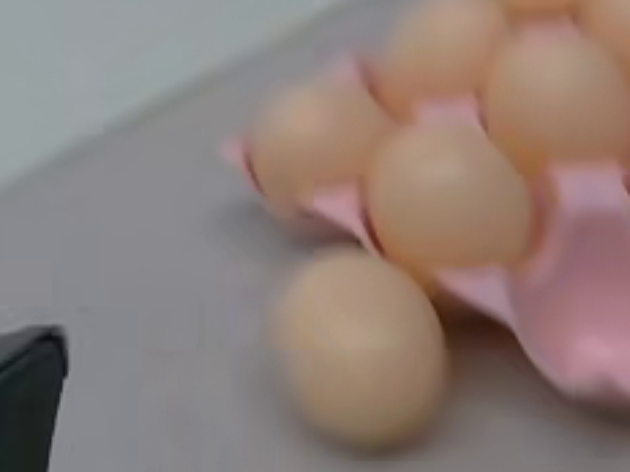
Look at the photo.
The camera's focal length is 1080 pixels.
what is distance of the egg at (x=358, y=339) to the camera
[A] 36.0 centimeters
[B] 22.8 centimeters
B
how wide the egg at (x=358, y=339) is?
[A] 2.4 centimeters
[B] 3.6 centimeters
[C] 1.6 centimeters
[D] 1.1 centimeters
B
